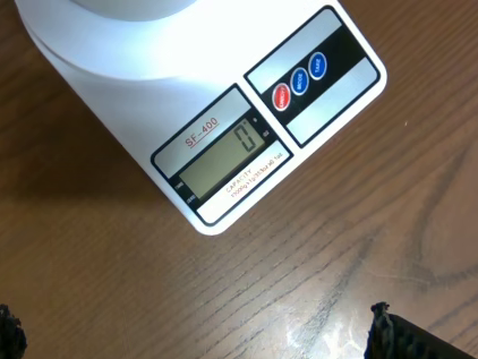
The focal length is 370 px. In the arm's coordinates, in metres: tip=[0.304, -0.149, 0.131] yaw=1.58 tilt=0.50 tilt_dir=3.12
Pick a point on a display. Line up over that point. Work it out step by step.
Display: at (238, 145)
Spot straight below the gripper: (191, 266)
Gap right in the image ≈ 0.026 m
Gap up in the image ≈ 0.074 m
Image right, in the arm's axes = (cos(yaw), sin(yaw)) = (cos(1.58), sin(1.58)) = (-0.009, 1.000)
Image up, in the arm's axes = (-sin(yaw), cos(yaw)) = (-1.000, -0.009)
Move = gap right × image right + gap up × image up = 0.026 × (-0.009, 1.000) + 0.074 × (-1.000, -0.009) = (-0.074, 0.025) m
Goal = tip + move = (0.304, -0.149) + (-0.074, 0.025) = (0.230, -0.124) m
Distance to move = √((-0.074)² + 0.025²) = 0.078 m
Lined up before moving (within 0.02 m)? 0.078 ≥ 0.02, so no
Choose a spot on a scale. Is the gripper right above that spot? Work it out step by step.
Scale: at (223, 83)
Spot straight below the gripper: (191, 266)
Gap right in the image ≈ 0.016 m
Gap up in the image ≈ 0.109 m
Image right, in the arm's axes = (cos(yaw), sin(yaw)) = (cos(1.58), sin(1.58)) = (-0.009, 1.000)
Image up, in the arm's axes = (-sin(yaw), cos(yaw)) = (-1.000, -0.009)
Move = gap right × image right + gap up × image up = 0.016 × (-0.009, 1.000) + 0.109 × (-1.000, -0.009) = (-0.109, 0.015) m
Goal = tip + move = (0.304, -0.149) + (-0.109, 0.015) = (0.195, -0.134) m
Distance to move = √((-0.109)² + 0.015²) = 0.110 m
Lined up (within 0.02 m)? 0.110 ≥ 0.02, so no
